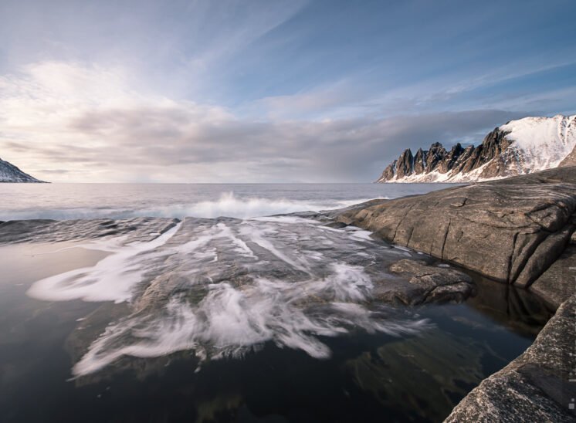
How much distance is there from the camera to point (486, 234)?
8.02 meters

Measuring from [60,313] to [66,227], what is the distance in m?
13.5

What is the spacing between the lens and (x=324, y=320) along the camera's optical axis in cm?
527

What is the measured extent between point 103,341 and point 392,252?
9.87 meters

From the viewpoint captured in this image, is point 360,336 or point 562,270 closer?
point 360,336

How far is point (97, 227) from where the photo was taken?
15.1 metres

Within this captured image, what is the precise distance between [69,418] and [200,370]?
5.49 feet

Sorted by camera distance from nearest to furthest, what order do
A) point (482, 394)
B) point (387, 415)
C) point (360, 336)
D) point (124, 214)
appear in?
1. point (482, 394)
2. point (387, 415)
3. point (360, 336)
4. point (124, 214)

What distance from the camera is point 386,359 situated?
4121 millimetres

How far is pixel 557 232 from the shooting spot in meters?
6.97

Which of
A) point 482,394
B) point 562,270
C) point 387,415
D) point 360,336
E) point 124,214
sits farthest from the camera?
point 124,214

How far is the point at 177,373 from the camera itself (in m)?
3.80

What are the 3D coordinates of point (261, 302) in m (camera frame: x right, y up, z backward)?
(-0.70, -2.41, -5.97)

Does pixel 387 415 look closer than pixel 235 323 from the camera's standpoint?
Yes

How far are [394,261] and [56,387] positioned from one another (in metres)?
9.21

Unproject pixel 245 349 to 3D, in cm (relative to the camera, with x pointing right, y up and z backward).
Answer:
(-83, -268, -441)

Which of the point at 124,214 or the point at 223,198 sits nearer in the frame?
the point at 124,214

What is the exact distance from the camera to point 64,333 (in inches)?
190

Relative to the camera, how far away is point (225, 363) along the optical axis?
402cm

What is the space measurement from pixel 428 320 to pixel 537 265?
4413 mm

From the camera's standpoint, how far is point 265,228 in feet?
52.1

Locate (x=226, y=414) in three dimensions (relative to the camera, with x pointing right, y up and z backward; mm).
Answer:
(-871, -2875, -3217)

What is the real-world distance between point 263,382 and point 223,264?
5.36 meters
